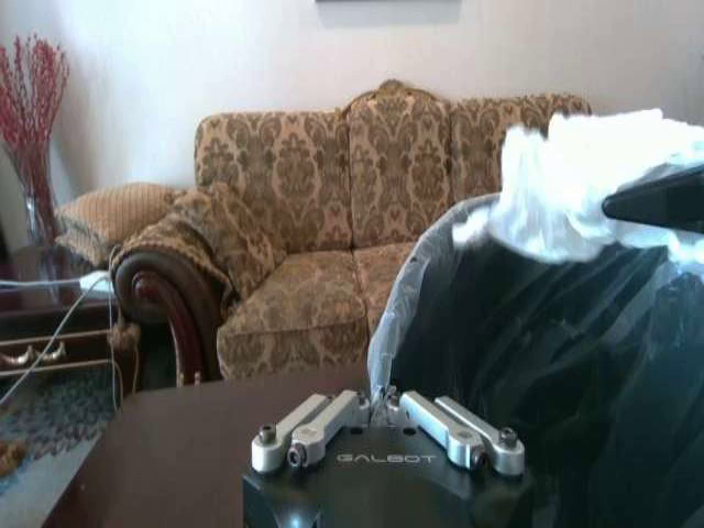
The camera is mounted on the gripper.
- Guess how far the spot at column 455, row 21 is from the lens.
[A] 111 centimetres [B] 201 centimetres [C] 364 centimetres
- B
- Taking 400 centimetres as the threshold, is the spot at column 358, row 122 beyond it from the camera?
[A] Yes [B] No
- B
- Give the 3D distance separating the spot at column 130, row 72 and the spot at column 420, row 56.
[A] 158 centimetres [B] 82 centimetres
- A
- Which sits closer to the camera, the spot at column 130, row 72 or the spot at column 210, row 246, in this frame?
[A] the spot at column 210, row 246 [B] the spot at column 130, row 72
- A
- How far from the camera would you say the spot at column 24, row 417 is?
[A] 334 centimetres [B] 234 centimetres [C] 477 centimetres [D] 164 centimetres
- D
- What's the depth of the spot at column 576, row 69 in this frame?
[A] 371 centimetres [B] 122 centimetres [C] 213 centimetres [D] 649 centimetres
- C
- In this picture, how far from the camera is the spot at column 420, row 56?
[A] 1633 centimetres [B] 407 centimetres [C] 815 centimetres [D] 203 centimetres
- D
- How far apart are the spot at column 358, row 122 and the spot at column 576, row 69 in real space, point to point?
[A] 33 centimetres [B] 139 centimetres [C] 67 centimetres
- B
